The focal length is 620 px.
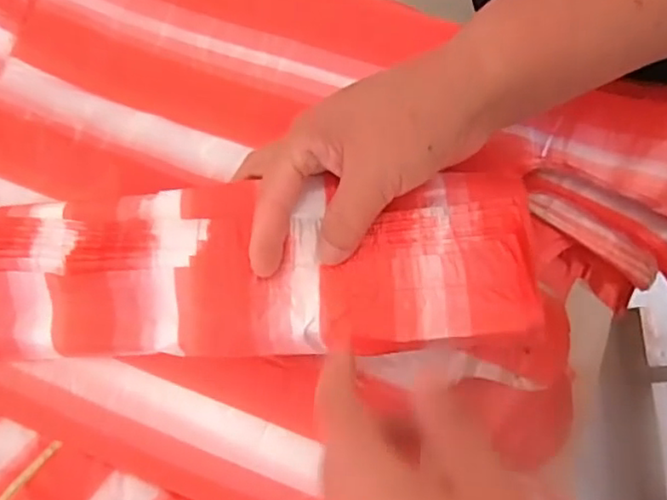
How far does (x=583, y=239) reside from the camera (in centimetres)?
37.6

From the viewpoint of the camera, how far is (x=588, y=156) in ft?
1.201

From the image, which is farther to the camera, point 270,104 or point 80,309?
point 270,104

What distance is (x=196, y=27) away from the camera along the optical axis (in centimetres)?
41.2

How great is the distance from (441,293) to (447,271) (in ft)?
0.037

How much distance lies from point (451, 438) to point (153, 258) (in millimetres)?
175

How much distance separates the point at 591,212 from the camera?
1.219ft

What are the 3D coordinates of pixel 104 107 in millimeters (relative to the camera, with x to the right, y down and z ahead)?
(-148, -92, 400)

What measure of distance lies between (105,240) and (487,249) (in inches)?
7.96

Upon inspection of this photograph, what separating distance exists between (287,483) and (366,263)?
0.128m

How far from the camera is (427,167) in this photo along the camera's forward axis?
0.966 feet

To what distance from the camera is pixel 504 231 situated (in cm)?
30.4

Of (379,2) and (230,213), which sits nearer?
(230,213)

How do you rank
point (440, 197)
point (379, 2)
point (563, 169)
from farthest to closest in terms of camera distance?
point (379, 2), point (563, 169), point (440, 197)

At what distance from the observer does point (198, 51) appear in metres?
0.410

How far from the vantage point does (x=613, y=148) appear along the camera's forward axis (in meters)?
0.364

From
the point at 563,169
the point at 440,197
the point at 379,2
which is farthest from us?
the point at 379,2

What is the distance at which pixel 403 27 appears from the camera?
396 mm

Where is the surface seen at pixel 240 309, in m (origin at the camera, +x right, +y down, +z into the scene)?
(-0.049, 0.031, 0.326)

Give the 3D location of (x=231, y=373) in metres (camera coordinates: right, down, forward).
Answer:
(-0.058, 0.070, 0.351)

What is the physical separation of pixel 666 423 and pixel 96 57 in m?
0.741

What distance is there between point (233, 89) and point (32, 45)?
0.438 ft

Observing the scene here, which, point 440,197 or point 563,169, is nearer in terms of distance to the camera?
point 440,197
